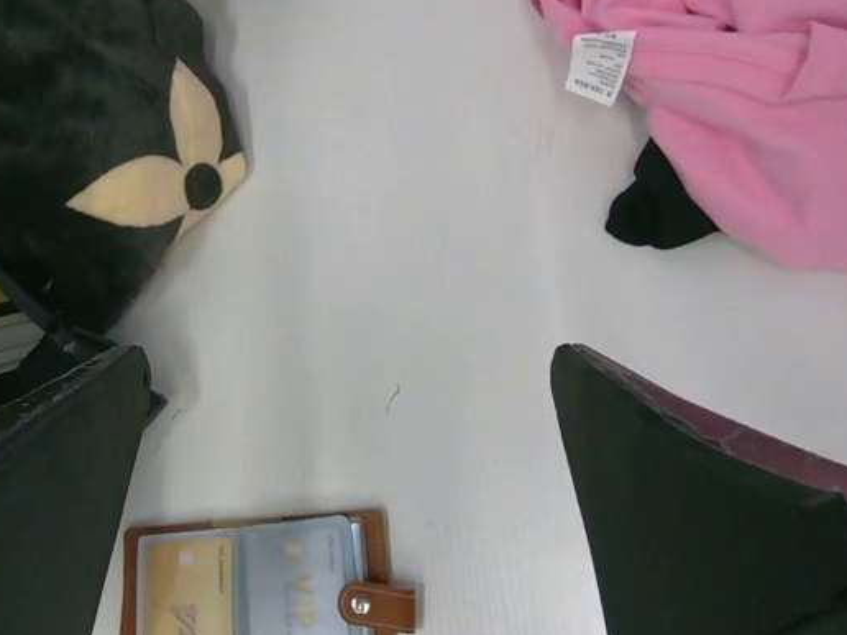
Looking down from my wrist, is the brown card holder near (375, 604) off to my left? Return a boolean.
Answer: False
What's the z-distance of the brown card holder near (375, 604) from the camera? (Unit: inches) Round it. Digits only.
Answer: 14
